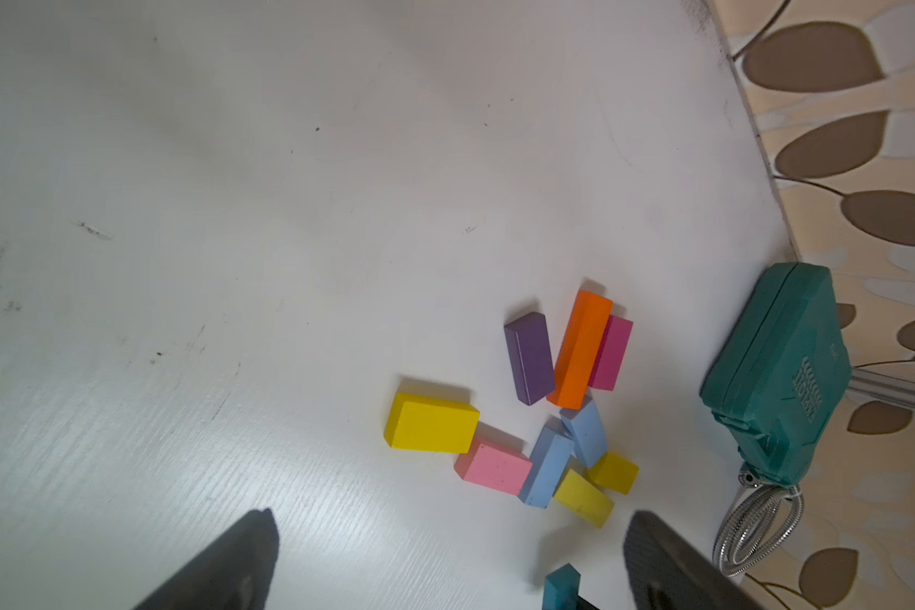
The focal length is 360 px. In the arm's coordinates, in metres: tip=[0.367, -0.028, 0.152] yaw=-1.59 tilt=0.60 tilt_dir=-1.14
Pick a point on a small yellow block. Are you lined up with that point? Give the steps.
Small yellow block: pixel (429, 425)
Spot straight below the gripper: (327, 370)
Error right in the picture: about 0.057 m
Error up in the picture: about -0.041 m
Picture right, in the arm's axes = (cos(yaw), sin(yaw)) = (cos(-1.59), sin(-1.59)) = (-0.019, -1.000)
Picture up, in the arm's axes = (-sin(yaw), cos(yaw)) = (1.000, -0.019)
Move = error right * picture right + error up * picture up = 0.057 * (-0.019, -1.000) + (-0.041) * (1.000, -0.019) = (-0.042, -0.056) m
Goal = tip + move = (0.367, -0.028) + (-0.042, -0.056) = (0.325, -0.084) m
Length of the move = sqrt((-0.042)^2 + (-0.056)^2) = 0.070 m
Lined up (within 0.02 m)? 0.070 >= 0.02, so no
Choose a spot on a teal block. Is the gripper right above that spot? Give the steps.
Teal block: pixel (562, 579)
Spot straight below the gripper: (327, 370)
Error right in the picture: about 0.188 m
Error up in the picture: about -0.218 m
Picture right, in the arm's axes = (cos(yaw), sin(yaw)) = (cos(-1.59), sin(-1.59)) = (-0.019, -1.000)
Picture up, in the arm's axes = (-sin(yaw), cos(yaw)) = (1.000, -0.019)
Move = error right * picture right + error up * picture up = 0.188 * (-0.019, -1.000) + (-0.218) * (1.000, -0.019) = (-0.222, -0.184) m
Goal = tip + move = (0.367, -0.028) + (-0.222, -0.184) = (0.145, -0.212) m
Length of the move = sqrt((-0.222)^2 + (-0.184)^2) = 0.288 m
Lined up (within 0.02 m)? 0.288 >= 0.02, so no
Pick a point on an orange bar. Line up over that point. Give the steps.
Orange bar: pixel (591, 310)
Spot straight below the gripper: (327, 370)
Error right in the picture: about 0.198 m
Error up in the picture: about 0.017 m
Picture right, in the arm's axes = (cos(yaw), sin(yaw)) = (cos(-1.59), sin(-1.59)) = (-0.019, -1.000)
Picture up, in the arm's axes = (-sin(yaw), cos(yaw)) = (1.000, -0.019)
Move = error right * picture right + error up * picture up = 0.198 * (-0.019, -1.000) + 0.017 * (1.000, -0.019) = (0.013, -0.198) m
Goal = tip + move = (0.367, -0.028) + (0.013, -0.198) = (0.380, -0.226) m
Length of the move = sqrt(0.013^2 + (-0.198)^2) = 0.198 m
Lined up before the move (within 0.02 m)? 0.198 >= 0.02, so no
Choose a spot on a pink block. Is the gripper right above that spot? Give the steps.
Pink block: pixel (617, 331)
Spot straight below the gripper: (327, 370)
Error right in the picture: about 0.229 m
Error up in the picture: about -0.003 m
Picture right, in the arm's axes = (cos(yaw), sin(yaw)) = (cos(-1.59), sin(-1.59)) = (-0.019, -1.000)
Picture up, in the arm's axes = (-sin(yaw), cos(yaw)) = (1.000, -0.019)
Move = error right * picture right + error up * picture up = 0.229 * (-0.019, -1.000) + (-0.003) * (1.000, -0.019) = (-0.007, -0.229) m
Goal = tip + move = (0.367, -0.028) + (-0.007, -0.229) = (0.360, -0.257) m
Length of the move = sqrt((-0.007)^2 + (-0.229)^2) = 0.229 m
Lined up (within 0.02 m)? 0.229 >= 0.02, so no
